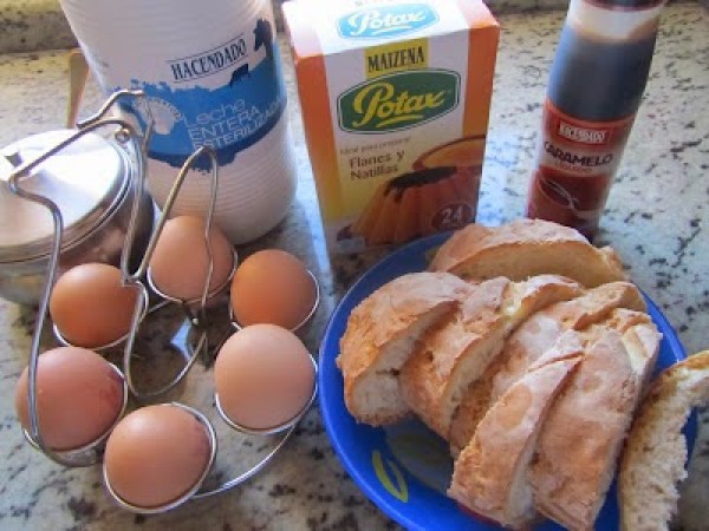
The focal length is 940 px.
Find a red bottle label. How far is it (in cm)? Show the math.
Pixel: (576, 169)
Edge pixels: (559, 222), (590, 122)
Size in the image = √((590 − 559)² + (222 − 122)²) = 105 px
Actual size ≈ 5.7 cm
Distance = focal length × actual size ÷ size in the image = 940 × 5.7 ÷ 105 = 51.0 cm
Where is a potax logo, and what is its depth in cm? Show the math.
Pixel: (398, 100)
Edge pixels: (338, 115), (459, 86)
Size in the image = √((459 − 338)² + (115 − 86)²) = 124 px
Actual size ≈ 6.4 cm
Distance = focal length × actual size ÷ size in the image = 940 × 6.4 ÷ 124 = 48.5 cm
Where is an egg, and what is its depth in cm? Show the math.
Pixel: (71, 397)
Edge pixels: (23, 426), (116, 372)
Size in the image = √((116 − 23)² + (426 − 372)²) = 108 px
Actual size ≈ 5.2 cm
Distance = focal length × actual size ÷ size in the image = 940 × 5.2 ÷ 108 = 45.3 cm
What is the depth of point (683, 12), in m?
0.711
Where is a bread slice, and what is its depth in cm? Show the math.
Pixel: (527, 253)
Edge pixels: (440, 248), (619, 260)
Size in the image = √((619 − 440)² + (260 − 248)²) = 179 px
Actual size ≈ 9.2 cm
Distance = focal length × actual size ÷ size in the image = 940 × 9.2 ÷ 179 = 48.3 cm
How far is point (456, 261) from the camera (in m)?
0.480
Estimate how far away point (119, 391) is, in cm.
46.6
